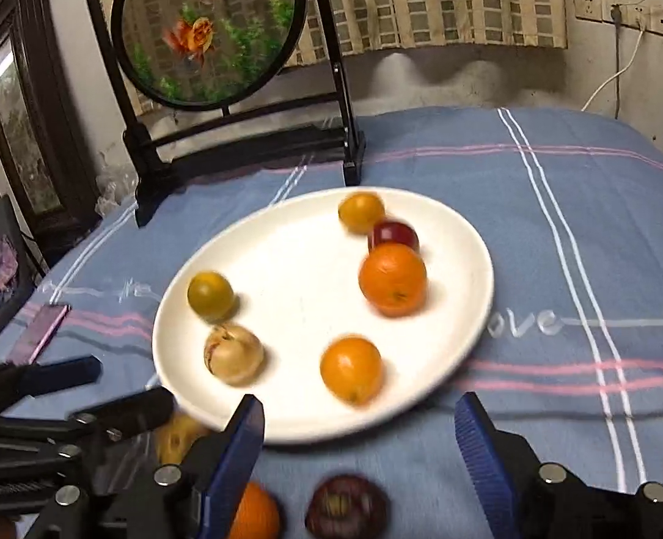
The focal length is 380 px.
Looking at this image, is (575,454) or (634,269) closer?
(575,454)

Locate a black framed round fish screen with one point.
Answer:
[209, 16]

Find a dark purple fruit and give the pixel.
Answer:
(346, 508)

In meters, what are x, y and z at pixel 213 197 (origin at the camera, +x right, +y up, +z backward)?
(-0.168, 0.103, -0.510)

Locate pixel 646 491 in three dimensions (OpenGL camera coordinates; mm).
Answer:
(70, -48, -50)

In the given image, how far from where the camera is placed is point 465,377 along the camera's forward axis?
204 mm

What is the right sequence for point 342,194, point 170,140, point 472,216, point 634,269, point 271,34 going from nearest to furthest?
point 634,269, point 472,216, point 342,194, point 271,34, point 170,140

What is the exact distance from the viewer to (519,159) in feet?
1.26

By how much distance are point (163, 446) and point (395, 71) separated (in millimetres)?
1074

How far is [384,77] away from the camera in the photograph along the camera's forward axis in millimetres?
994

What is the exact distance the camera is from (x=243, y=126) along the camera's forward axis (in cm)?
118.5

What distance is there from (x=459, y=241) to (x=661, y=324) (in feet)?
0.54

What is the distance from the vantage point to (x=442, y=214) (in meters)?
0.30

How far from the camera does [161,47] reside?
1.422ft

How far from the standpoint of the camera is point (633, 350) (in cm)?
17.3

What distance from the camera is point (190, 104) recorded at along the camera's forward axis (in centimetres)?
48.5

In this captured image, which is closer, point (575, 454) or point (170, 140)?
point (575, 454)

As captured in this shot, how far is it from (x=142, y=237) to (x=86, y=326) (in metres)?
0.18

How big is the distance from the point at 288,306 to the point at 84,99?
1.61 meters
